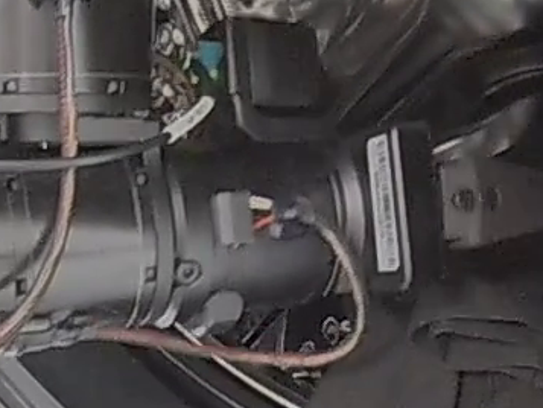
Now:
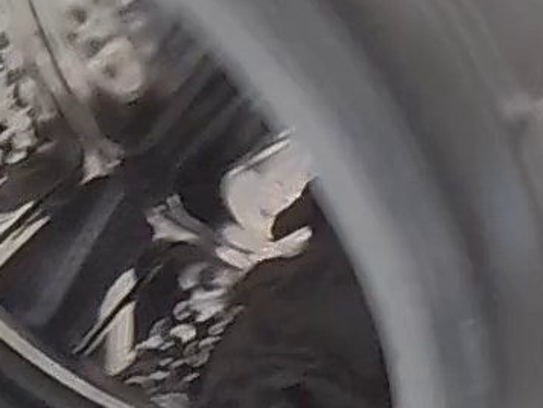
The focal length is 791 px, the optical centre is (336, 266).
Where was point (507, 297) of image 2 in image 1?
out of view
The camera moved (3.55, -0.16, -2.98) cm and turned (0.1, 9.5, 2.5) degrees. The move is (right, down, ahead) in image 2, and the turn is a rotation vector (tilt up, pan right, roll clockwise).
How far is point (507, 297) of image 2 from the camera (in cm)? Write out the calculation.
Match in image 1: out of view, so can't triangulate
Estimated depth ≈ 16.0 cm
